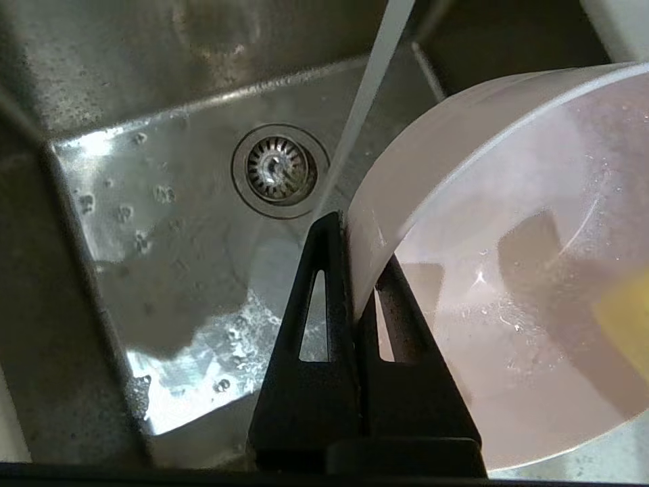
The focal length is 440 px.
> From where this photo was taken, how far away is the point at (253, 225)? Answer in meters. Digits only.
0.499
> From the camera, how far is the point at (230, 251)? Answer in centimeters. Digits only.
48.6
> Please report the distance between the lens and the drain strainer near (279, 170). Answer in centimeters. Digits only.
52.1
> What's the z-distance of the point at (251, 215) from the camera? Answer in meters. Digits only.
0.501
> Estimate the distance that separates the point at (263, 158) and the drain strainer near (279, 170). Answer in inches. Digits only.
0.9
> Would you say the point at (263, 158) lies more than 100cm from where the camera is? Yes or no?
no
